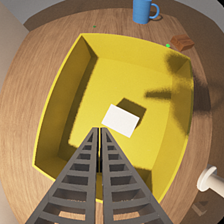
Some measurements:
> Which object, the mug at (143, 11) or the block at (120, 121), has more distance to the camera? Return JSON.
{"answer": "mug"}
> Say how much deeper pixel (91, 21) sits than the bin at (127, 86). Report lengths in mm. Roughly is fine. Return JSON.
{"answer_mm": 61}
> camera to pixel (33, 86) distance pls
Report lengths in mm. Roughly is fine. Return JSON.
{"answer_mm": 261}
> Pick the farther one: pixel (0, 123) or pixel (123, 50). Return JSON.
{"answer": "pixel (0, 123)"}
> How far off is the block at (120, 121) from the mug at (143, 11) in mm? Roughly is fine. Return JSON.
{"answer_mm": 388}
